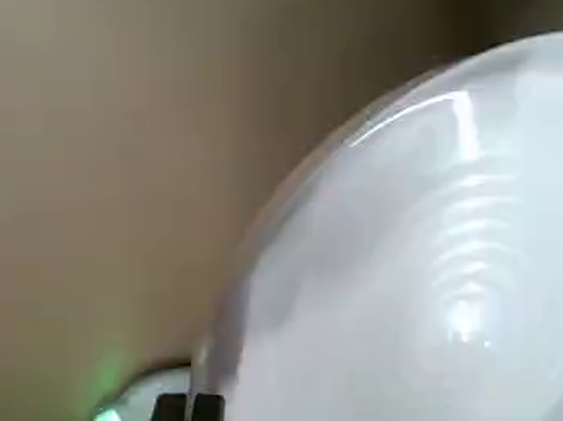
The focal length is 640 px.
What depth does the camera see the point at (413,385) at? 192 mm
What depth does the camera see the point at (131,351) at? 548 mm
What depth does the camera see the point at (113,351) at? 544 mm
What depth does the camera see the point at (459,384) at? 199 mm
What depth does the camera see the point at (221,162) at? 434 mm
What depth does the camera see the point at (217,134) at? 420 mm
